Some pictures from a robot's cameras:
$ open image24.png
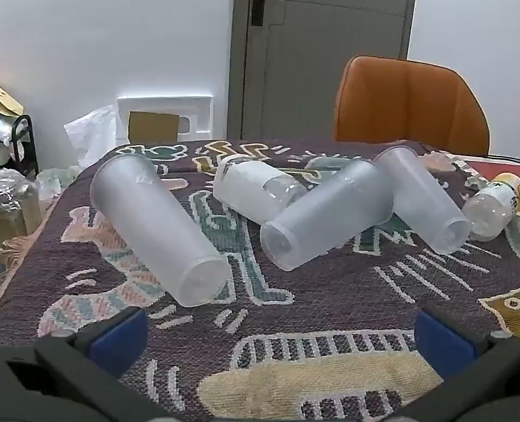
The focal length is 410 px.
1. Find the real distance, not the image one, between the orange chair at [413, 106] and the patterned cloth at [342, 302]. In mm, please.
807
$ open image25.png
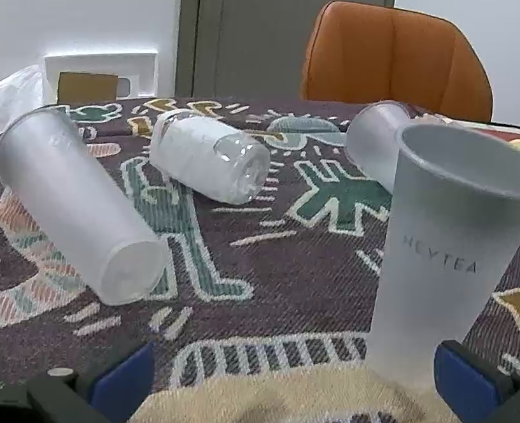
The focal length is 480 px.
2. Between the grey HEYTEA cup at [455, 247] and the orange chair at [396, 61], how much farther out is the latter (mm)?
787
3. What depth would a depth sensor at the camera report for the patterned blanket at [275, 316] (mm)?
315
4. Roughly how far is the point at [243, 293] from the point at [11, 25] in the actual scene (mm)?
1700
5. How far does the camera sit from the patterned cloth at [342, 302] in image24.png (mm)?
368
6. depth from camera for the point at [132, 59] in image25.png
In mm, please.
1697
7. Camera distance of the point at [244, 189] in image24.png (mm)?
457
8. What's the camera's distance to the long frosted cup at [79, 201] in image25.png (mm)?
312
